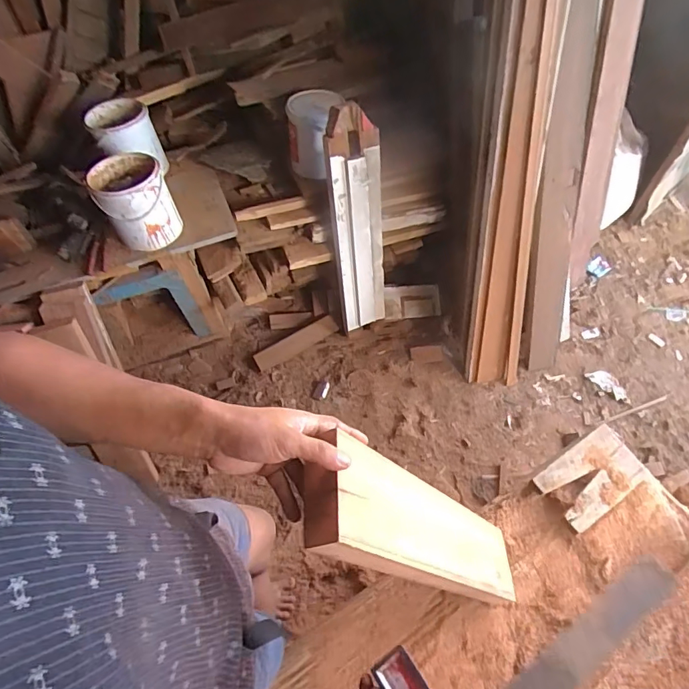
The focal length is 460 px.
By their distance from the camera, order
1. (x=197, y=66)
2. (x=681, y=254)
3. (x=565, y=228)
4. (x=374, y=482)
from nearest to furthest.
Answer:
1. (x=374, y=482)
2. (x=565, y=228)
3. (x=197, y=66)
4. (x=681, y=254)

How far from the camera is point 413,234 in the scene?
160.8 centimetres

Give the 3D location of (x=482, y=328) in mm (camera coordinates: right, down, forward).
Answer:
(482, -57, 1616)

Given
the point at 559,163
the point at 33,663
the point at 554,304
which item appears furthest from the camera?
the point at 554,304

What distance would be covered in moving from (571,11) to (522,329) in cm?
94.6

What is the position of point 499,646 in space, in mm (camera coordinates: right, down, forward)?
(243, 475, 728)

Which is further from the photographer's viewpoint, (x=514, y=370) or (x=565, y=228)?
(x=514, y=370)

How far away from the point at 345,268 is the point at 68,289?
0.793 metres

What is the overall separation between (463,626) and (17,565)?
27.81 inches

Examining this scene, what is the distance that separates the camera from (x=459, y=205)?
60.86 inches

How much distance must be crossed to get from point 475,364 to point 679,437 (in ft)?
2.303

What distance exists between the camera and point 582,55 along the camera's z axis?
117.6 centimetres

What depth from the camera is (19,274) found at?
1.270 m

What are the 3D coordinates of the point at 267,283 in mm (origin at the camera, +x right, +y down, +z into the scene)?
(-274, -217, 1642)

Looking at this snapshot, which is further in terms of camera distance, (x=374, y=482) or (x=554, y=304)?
(x=554, y=304)

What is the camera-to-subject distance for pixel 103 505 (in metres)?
0.320

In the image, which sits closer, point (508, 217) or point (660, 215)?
point (508, 217)

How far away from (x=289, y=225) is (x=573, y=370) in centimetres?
114.2

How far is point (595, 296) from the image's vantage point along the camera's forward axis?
1.863 meters

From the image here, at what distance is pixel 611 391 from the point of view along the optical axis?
1648 millimetres

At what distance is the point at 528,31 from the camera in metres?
1.072

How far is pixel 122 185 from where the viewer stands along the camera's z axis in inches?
47.31

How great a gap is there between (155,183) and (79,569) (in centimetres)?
110.5
